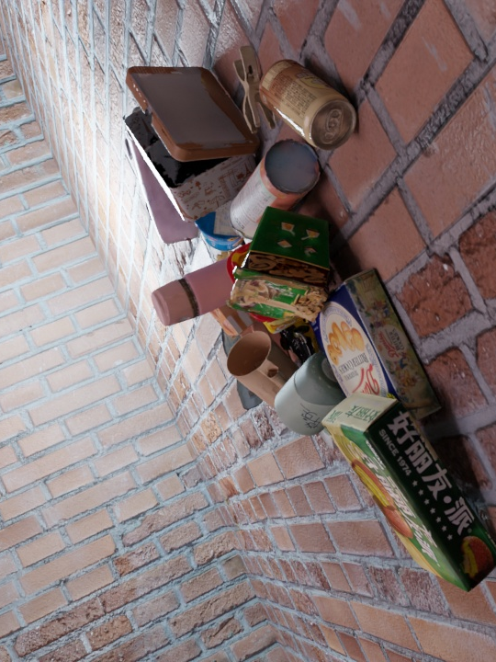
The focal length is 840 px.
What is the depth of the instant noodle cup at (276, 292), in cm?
115.1
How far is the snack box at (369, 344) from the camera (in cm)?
103.8
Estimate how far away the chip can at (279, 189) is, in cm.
107.8
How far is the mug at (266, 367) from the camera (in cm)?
130.9
